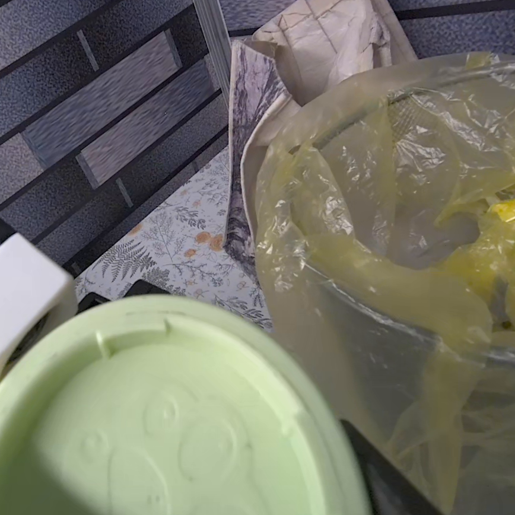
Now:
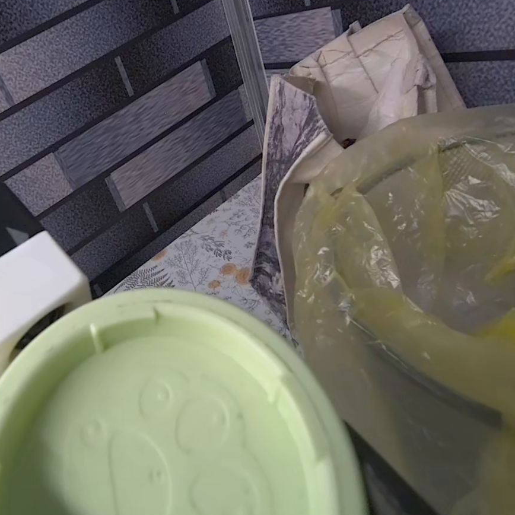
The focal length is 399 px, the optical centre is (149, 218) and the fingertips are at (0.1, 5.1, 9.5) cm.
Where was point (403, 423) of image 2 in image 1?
[353, 352]
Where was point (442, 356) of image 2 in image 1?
[387, 289]
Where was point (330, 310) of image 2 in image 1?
[286, 257]
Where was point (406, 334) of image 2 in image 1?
[355, 272]
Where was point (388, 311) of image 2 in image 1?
[341, 254]
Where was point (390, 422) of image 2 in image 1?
[343, 354]
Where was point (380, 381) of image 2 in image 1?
[331, 317]
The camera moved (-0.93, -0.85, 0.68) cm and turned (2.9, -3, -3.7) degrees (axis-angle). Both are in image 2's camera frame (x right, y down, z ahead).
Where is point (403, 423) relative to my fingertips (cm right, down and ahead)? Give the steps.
In image 1: (353, 352)
Lens distortion: small, but non-square pixels can throw off triangulation
Depth by eye: about 18.0 cm
Right of the camera: about 11.4 cm
Down from the camera: about 8.7 cm
Offset = (right, down, depth) - fingertips = (11.4, 8.7, 18.0) - (0.1, 5.1, 9.5) = (11.3, 3.6, 8.5) cm
Would the fingertips close on that exact spot? no
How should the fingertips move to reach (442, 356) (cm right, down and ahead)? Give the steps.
In image 1: (387, 289)
Lens distortion: small
With the camera's turn undone = (387, 289) rotated by (-2.9, 3, 3.7) degrees = (413, 329)
Parallax in x = 413 - 442 = -29 px
Pixels from centre = 413 - 149 = 264 px
Depth = (focal length * move right - pixels from centre * move ahead) / parallax = (399 * (-0.93) - 264 * 0.68) / (-29) = (-371.07 - 179.52) / (-29) = -550.59 / (-29) = 19.0 cm
Right of the camera: about 13.9 cm
Down from the camera: about 6.1 cm
Offset = (right, down, depth) - fingertips = (13.9, 6.1, 19.0) - (0.1, 5.1, 9.5) = (13.8, 1.0, 9.5) cm
Would the fingertips close on that exact spot? no
